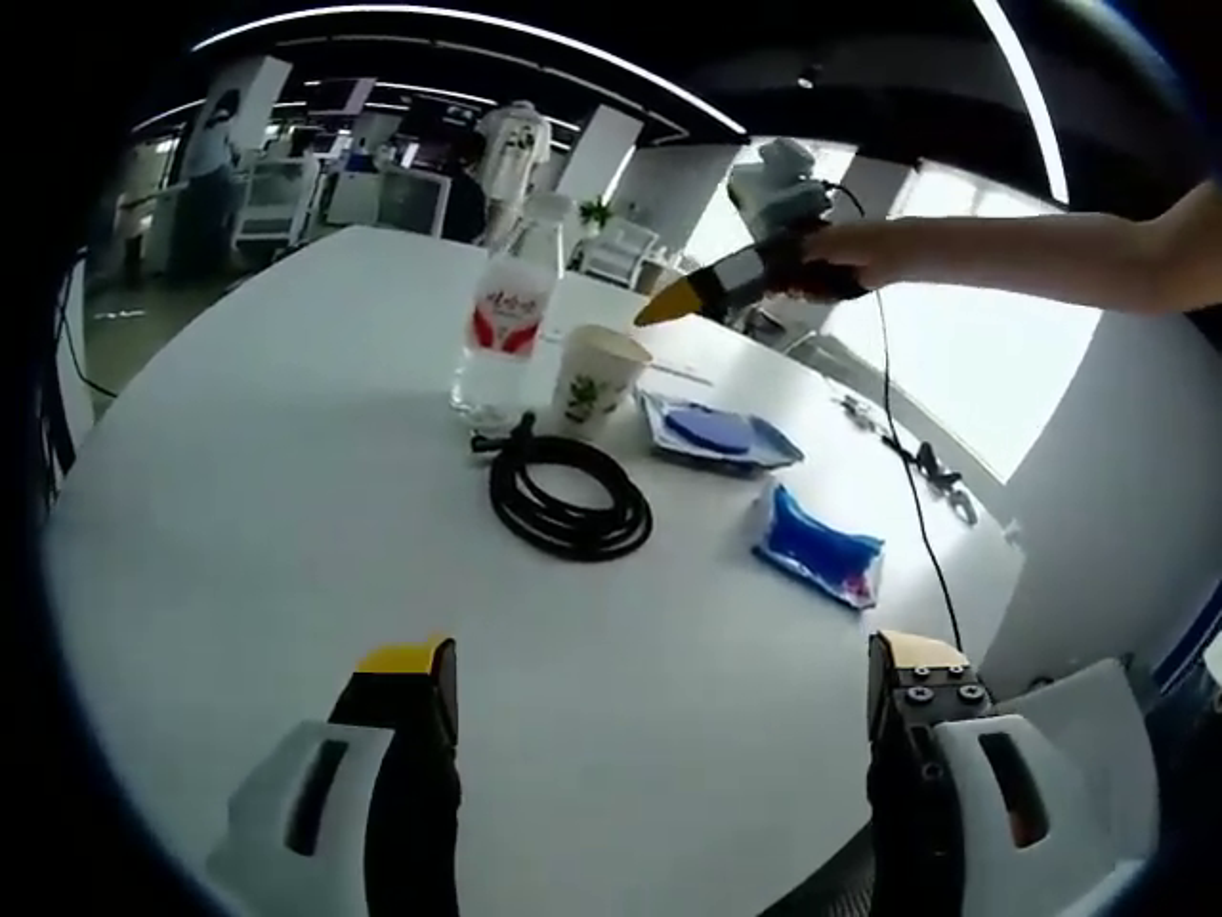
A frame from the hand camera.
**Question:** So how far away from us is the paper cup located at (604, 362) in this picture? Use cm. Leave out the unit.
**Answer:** 29.1

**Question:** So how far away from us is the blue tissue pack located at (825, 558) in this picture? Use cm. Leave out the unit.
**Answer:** 32.9

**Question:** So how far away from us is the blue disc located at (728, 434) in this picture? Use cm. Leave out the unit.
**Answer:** 44.8

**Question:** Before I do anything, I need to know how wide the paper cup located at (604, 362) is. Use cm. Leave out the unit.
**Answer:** 5.6

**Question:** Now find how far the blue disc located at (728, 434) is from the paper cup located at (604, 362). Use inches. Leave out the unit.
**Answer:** 8.0

